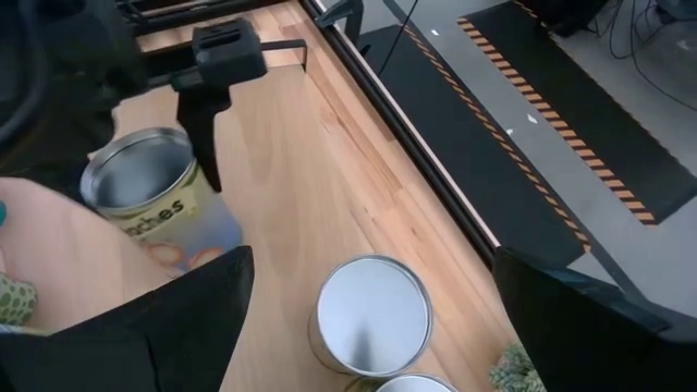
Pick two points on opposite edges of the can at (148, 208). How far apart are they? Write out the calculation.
Real size ≈ 5.6 cm
Opposite edges: (119, 226), (204, 176)
Size in pixels = √((204 - 119)² + (226 - 176)²) = 99 px
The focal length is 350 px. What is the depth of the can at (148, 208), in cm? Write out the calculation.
Depth = focal length · real size / size in pixels = 350 · 5.6 / 99 = 19.8 cm
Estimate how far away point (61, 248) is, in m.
0.418
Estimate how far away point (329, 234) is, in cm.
31.9
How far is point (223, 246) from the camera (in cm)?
27.3
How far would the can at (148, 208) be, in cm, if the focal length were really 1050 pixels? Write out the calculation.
Depth = focal length · real size / size in pixels = 1050 · 5.6 / 99 = 59.4 cm
